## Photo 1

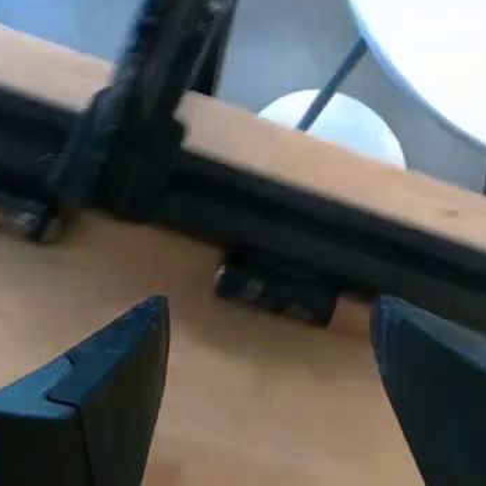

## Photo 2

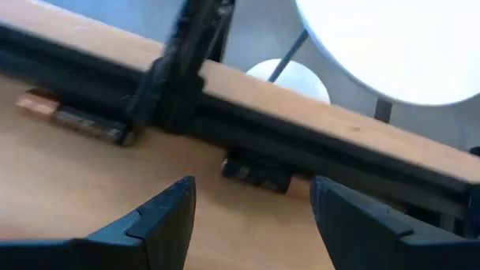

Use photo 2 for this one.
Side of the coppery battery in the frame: left.
